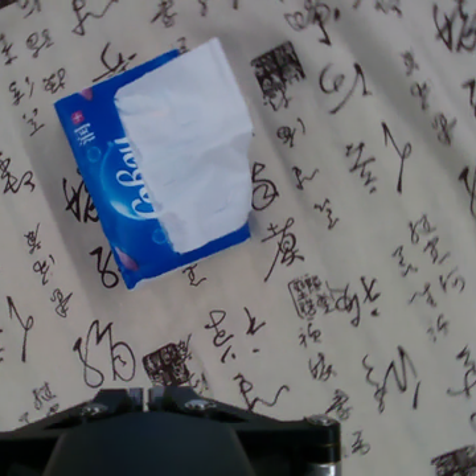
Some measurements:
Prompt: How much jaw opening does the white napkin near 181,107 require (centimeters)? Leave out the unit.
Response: 7.8

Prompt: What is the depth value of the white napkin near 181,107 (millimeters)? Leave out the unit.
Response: 390

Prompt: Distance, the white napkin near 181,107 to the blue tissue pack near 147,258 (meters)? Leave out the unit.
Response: 0.101

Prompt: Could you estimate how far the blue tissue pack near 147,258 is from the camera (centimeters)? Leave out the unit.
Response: 39.8

